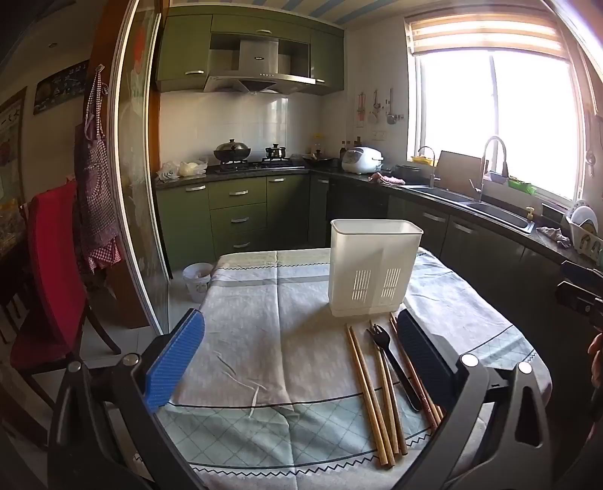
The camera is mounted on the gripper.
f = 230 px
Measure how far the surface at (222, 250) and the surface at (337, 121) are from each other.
1.71 m
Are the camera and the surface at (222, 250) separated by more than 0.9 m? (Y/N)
Y.
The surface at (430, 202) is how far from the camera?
Approximately 0.99 m.
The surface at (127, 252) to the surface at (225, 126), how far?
Straight line: 1.70 m.
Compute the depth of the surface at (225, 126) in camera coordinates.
About 1.91 m.
